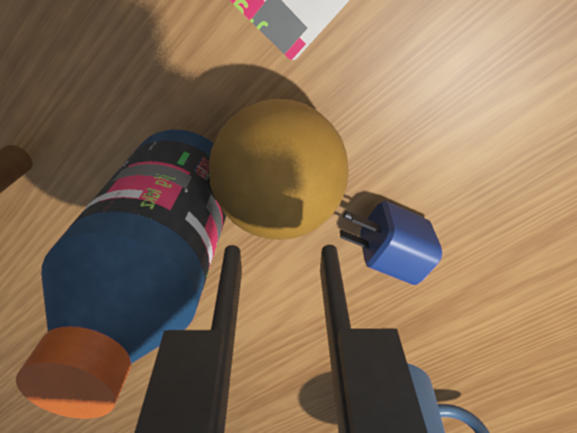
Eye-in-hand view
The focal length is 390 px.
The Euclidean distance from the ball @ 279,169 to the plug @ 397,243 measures 0.085 metres.
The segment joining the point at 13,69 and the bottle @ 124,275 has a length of 0.145 metres.
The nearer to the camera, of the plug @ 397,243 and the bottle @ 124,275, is the bottle.
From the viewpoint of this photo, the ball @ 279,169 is 0.158 metres away.
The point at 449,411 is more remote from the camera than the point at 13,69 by 0.119 metres.
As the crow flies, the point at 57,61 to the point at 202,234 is 0.121 metres.
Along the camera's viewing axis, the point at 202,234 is 0.170 metres out.
